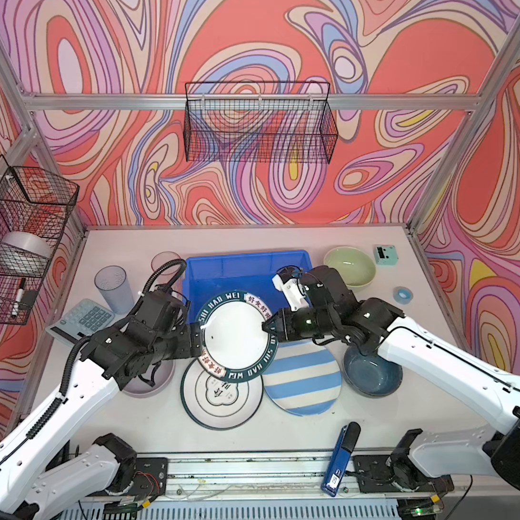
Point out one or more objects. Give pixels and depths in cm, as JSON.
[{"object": "small mint timer box", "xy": [386, 255], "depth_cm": 113.5}, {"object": "blue tape roll", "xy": [400, 300], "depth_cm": 104.3}, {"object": "blue black handheld tool", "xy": [332, 483], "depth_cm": 71.0}, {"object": "white tape roll", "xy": [30, 254], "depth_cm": 71.6}]
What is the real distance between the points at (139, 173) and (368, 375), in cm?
88.9
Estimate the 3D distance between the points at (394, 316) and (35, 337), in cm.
93.4
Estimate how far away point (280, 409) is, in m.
0.827
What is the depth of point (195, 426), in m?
0.792
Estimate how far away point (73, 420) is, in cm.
45.0
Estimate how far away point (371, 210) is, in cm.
126.2
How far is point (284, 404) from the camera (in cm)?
84.0
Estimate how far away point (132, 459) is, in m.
0.674
